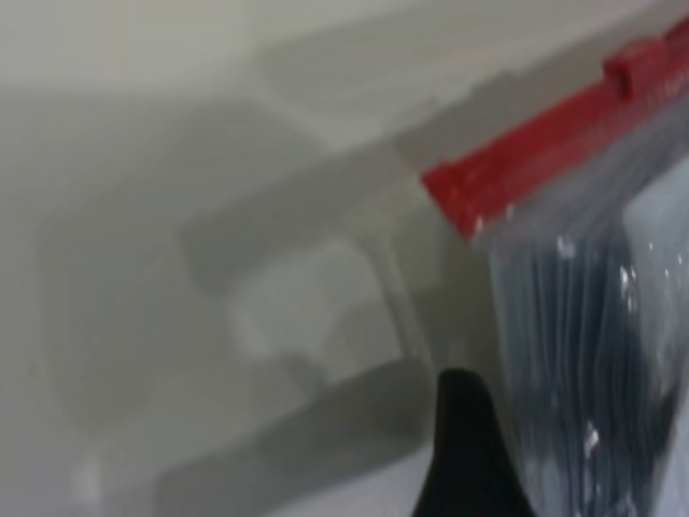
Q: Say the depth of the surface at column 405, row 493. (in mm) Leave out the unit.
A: 145
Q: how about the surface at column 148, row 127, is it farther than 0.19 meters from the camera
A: No.
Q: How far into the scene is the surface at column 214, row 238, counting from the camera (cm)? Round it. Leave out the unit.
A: 12
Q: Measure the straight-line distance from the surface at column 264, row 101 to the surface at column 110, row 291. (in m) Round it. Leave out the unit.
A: 0.05
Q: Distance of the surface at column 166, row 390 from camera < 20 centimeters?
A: Yes.
